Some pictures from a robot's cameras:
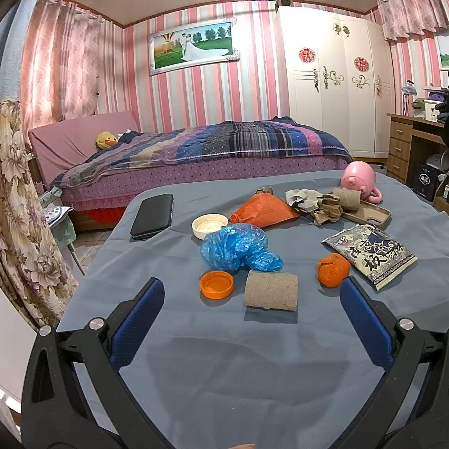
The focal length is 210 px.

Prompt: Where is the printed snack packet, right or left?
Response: Right

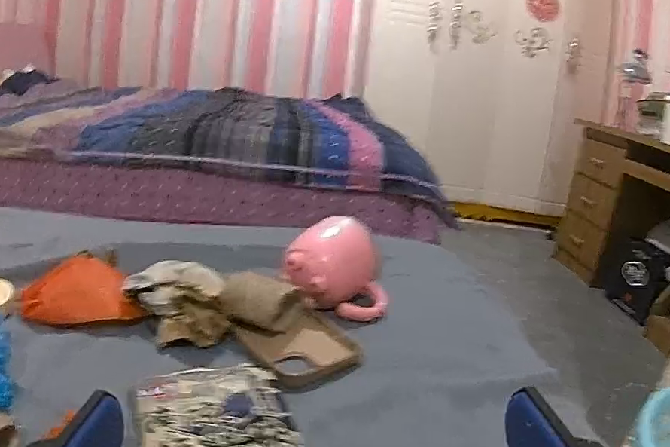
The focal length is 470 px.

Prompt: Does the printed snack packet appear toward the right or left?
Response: Left

